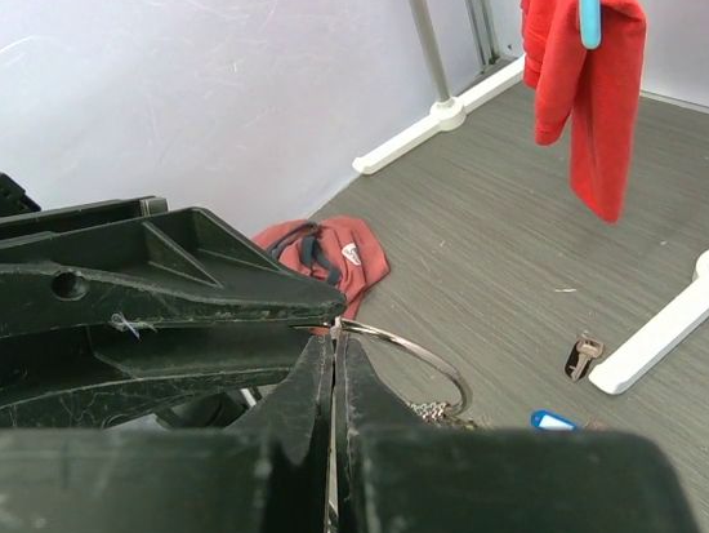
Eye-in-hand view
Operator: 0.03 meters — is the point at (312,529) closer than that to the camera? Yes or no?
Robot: no
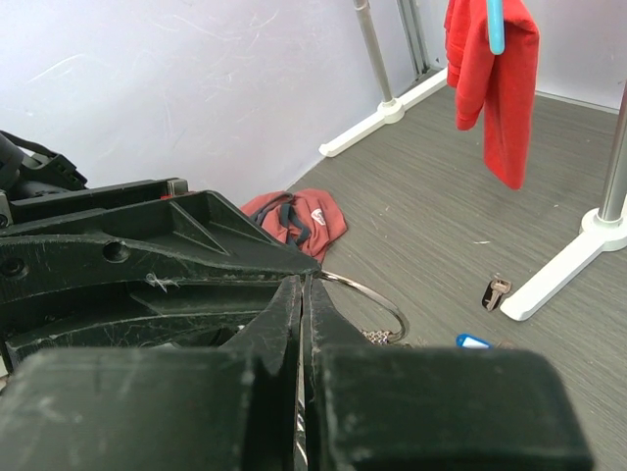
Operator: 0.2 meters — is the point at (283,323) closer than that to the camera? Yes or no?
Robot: yes
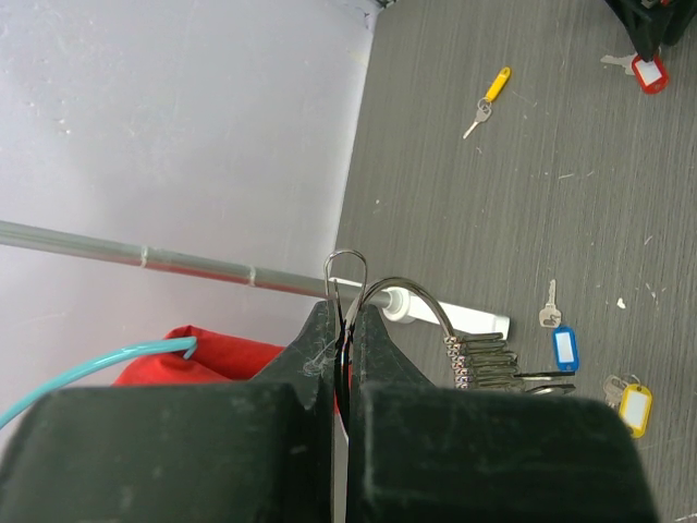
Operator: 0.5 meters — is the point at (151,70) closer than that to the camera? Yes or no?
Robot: no
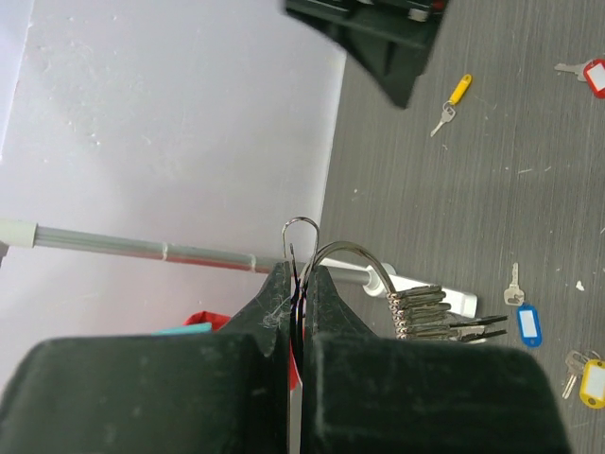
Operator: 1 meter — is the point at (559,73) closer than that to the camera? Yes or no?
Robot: yes
